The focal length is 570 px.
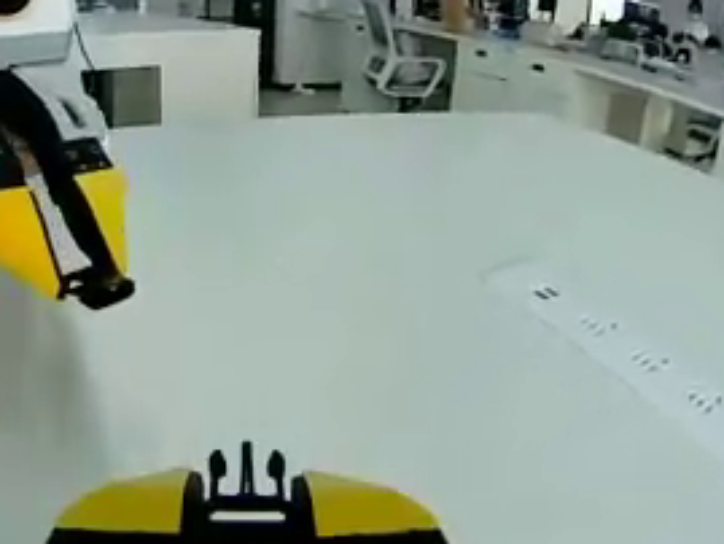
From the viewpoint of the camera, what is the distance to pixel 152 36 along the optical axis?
69.58 inches

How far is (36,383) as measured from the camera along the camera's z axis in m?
0.23

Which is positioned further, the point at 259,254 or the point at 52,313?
the point at 259,254

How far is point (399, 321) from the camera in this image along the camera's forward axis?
340mm

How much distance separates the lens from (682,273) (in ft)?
1.50

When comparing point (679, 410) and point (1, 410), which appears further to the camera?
point (679, 410)

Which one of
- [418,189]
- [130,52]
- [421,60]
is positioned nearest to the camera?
[418,189]

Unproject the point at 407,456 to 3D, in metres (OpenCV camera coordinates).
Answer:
(0.022, 0.079, 0.238)

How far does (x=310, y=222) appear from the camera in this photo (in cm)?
45.6

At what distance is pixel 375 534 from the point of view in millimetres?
96

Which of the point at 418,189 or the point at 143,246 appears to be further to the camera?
the point at 418,189

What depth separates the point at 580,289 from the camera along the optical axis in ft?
1.31

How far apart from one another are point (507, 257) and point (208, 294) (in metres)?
0.23

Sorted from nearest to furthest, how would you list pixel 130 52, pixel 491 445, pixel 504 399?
pixel 491 445 < pixel 504 399 < pixel 130 52

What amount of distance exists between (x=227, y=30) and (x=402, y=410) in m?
1.95

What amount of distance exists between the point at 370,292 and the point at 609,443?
0.581 ft

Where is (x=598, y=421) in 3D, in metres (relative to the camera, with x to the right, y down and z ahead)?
(0.127, 0.078, 0.276)

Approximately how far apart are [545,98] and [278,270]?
2.47 meters

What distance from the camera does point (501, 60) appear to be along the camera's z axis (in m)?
2.68

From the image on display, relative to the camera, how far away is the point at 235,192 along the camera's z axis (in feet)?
1.62

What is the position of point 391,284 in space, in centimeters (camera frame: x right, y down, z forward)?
(2.0, 0.8, 38.3)

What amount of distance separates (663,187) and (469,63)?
93.99 inches

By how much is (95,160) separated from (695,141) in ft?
10.92
